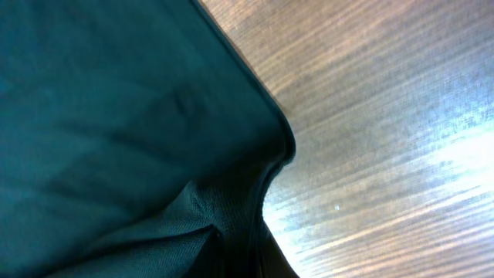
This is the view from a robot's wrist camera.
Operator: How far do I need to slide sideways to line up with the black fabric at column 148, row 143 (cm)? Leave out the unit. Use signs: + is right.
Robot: -7.5
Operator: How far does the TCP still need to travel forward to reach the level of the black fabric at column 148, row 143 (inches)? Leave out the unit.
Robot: 4.1
